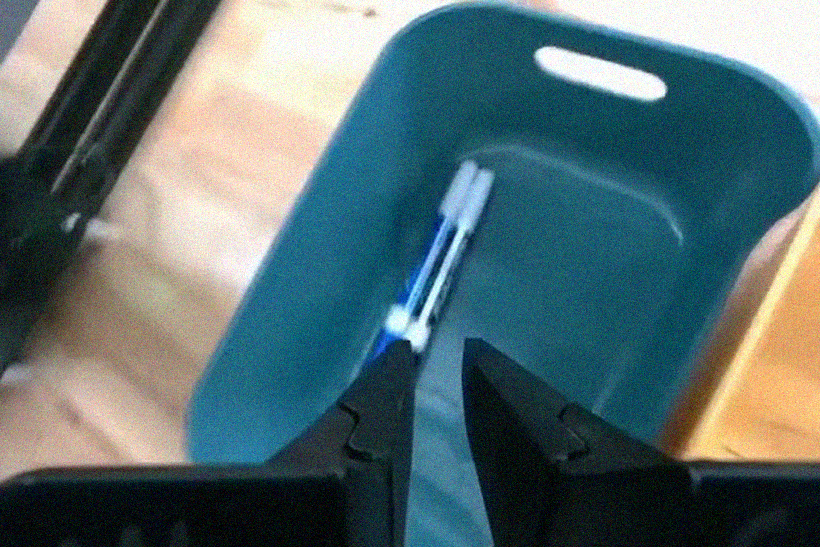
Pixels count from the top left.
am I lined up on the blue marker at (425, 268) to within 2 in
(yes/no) Yes.
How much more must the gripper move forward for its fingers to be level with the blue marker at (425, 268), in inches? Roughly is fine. 5 in.
